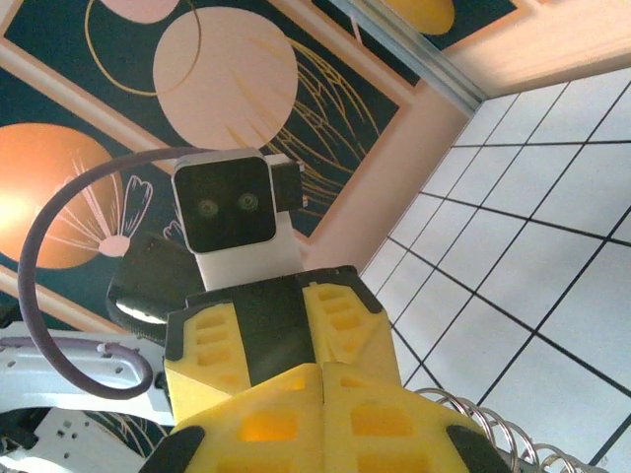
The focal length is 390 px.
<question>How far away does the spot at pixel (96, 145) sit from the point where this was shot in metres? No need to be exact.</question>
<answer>~0.68 m</answer>
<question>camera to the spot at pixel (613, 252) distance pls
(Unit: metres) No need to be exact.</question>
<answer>~0.32 m</answer>
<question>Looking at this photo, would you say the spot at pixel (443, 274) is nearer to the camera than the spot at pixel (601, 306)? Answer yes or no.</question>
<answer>No</answer>
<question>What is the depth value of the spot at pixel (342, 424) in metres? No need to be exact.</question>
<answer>~0.06 m</answer>
